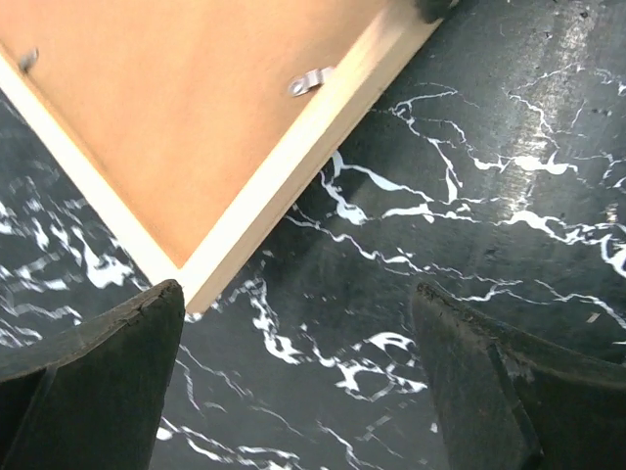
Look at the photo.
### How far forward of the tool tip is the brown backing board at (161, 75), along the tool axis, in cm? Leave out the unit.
13.4

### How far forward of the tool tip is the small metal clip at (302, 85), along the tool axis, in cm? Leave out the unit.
9.8

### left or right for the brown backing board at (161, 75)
left

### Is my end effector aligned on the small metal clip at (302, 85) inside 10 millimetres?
no

